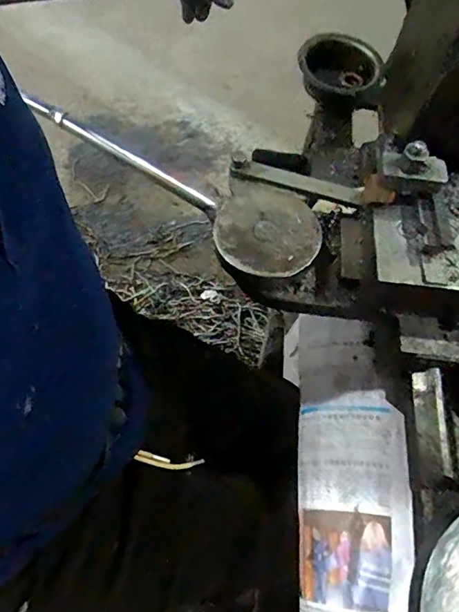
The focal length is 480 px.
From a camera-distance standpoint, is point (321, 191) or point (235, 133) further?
point (235, 133)

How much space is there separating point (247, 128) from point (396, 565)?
1.472 meters

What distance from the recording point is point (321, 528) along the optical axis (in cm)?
48.2

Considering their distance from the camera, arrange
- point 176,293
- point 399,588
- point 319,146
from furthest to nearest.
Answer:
1. point 176,293
2. point 319,146
3. point 399,588

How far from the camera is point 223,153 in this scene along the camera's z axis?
1.694m

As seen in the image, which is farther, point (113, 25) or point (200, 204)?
point (113, 25)

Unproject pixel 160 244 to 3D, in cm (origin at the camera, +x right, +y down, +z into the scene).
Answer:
(-21.1, -19.0, 147.3)

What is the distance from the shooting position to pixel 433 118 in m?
0.562

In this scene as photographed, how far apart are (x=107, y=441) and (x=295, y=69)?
1181 millimetres

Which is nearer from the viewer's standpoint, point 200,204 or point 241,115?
point 200,204

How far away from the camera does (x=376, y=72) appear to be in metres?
0.740

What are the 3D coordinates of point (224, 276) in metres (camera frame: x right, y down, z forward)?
(-0.016, -0.088, 1.445)

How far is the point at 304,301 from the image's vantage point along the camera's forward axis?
1.452ft

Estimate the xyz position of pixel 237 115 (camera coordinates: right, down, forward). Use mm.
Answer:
(28, -664, 1675)

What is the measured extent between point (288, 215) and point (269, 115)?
1.165 meters

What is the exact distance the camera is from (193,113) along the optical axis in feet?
5.660

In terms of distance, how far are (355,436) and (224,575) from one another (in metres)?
0.195

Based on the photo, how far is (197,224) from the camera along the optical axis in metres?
1.587

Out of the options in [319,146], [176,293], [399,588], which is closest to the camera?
[399,588]

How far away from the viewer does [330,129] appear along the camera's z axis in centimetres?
75.0

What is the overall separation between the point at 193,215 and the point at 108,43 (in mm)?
732

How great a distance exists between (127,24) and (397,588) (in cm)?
200.0

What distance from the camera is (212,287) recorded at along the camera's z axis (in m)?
1.412
